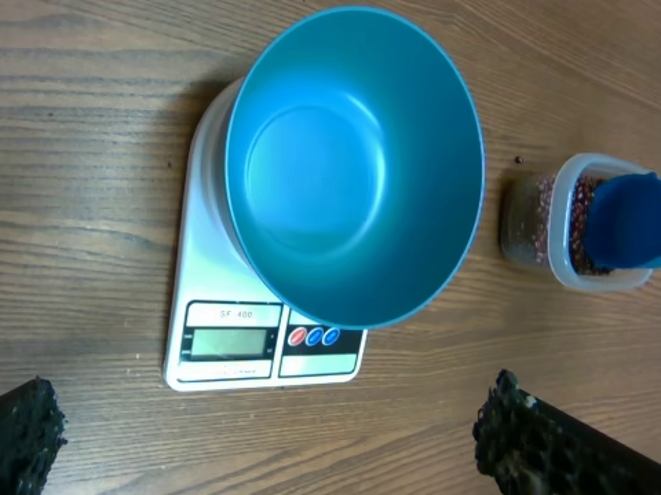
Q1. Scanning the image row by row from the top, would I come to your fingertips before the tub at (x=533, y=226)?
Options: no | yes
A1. no

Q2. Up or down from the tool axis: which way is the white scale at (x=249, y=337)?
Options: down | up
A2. down

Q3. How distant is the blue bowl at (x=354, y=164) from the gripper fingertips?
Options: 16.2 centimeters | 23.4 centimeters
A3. 23.4 centimeters

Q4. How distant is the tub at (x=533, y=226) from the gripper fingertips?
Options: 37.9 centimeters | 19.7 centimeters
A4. 37.9 centimeters

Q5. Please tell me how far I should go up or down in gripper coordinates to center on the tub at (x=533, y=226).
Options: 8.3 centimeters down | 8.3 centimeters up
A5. 8.3 centimeters down

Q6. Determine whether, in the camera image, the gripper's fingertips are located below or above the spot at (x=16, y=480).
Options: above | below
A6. above

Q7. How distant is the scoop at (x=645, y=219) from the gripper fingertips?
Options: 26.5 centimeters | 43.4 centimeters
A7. 43.4 centimeters

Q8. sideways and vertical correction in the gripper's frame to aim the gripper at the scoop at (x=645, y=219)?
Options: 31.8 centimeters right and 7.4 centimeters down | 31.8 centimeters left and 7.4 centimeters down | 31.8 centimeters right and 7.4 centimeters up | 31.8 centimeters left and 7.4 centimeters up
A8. 31.8 centimeters right and 7.4 centimeters down

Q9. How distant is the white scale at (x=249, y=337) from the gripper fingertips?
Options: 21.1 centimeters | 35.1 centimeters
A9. 21.1 centimeters

